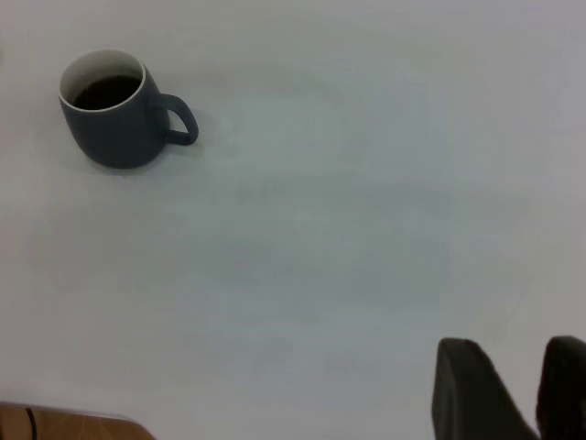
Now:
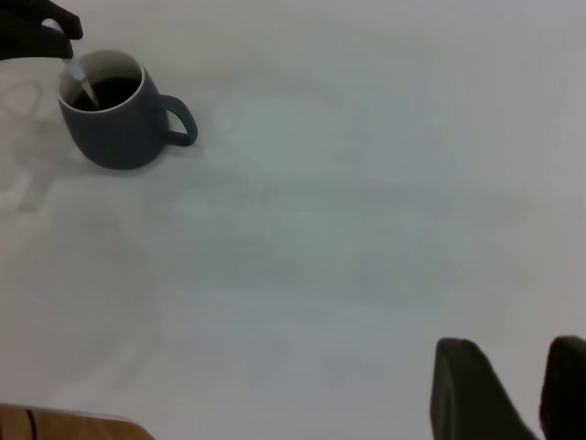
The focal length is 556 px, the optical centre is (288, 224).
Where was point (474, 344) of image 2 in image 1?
[476, 344]
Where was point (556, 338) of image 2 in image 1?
[552, 338]
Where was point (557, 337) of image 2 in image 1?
[553, 338]
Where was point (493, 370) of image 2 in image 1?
[492, 370]
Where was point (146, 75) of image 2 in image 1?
[147, 74]
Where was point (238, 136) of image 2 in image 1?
[239, 135]
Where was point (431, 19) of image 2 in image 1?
[432, 19]
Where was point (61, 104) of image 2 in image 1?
[62, 102]
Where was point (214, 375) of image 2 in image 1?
[214, 373]
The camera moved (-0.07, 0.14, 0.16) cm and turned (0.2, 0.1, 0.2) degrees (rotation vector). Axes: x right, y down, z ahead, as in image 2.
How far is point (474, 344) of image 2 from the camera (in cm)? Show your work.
Same point in image 1: (476, 344)
Lens distortion: small
With the camera's turn undone = (476, 344) rotated by (-0.2, -0.1, -0.2) degrees = (475, 345)
Disparity in x = 475 - 474 = 1 px, too small to triangulate
Estimated depth: about 49.0 cm
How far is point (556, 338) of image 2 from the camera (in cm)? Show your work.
Same point in image 1: (552, 338)
Lens distortion: small
With the camera's turn undone = (552, 338) rotated by (-0.2, -0.1, -0.2) degrees = (551, 339)
Disparity in x = 551 - 556 = -5 px, too small to triangulate
Estimated depth: about 49.1 cm
